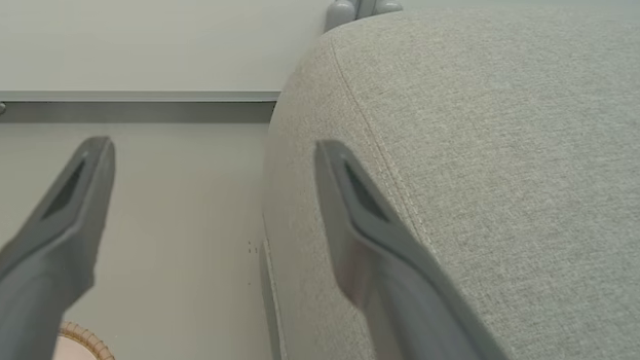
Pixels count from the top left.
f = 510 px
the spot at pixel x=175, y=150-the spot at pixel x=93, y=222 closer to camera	the spot at pixel x=93, y=222
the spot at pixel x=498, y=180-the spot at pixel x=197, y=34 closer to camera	the spot at pixel x=498, y=180
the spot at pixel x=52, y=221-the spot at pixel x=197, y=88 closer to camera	the spot at pixel x=52, y=221
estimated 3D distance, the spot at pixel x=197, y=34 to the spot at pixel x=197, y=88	98 millimeters
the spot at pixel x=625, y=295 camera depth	260 millimeters
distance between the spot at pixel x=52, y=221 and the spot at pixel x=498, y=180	270 millimeters
